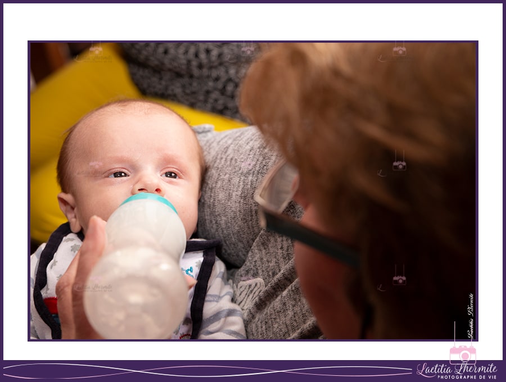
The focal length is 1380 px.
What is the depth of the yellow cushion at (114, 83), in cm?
126.7
